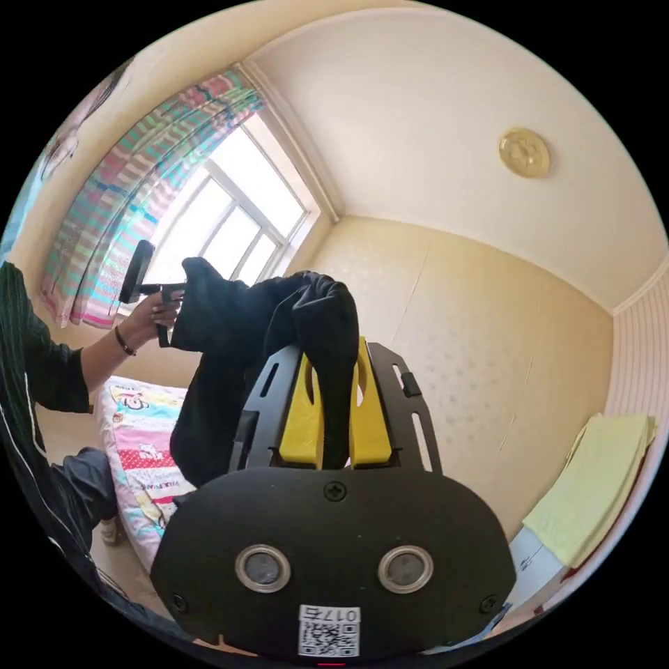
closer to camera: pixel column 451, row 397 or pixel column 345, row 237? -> pixel column 451, row 397
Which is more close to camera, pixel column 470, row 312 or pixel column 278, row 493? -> pixel column 278, row 493
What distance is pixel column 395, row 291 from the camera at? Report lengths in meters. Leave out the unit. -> 1.74
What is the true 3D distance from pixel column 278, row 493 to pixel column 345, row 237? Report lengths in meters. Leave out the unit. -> 2.46
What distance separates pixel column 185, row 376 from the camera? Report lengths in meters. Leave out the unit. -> 1.38
